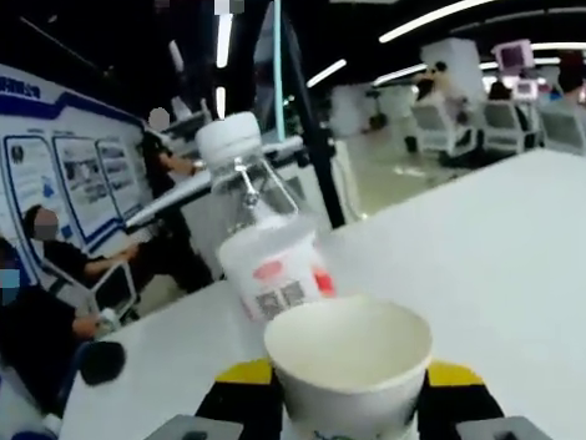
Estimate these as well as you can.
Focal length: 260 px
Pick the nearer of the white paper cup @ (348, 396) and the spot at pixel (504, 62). The white paper cup @ (348, 396).
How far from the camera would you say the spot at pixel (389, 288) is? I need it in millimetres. 238mm.
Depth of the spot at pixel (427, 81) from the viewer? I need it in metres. 2.551m.
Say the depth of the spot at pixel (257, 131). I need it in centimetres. 12.6cm.
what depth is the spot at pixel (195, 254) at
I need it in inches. 64.2in.
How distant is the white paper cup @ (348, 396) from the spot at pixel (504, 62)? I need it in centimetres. 350.9cm.
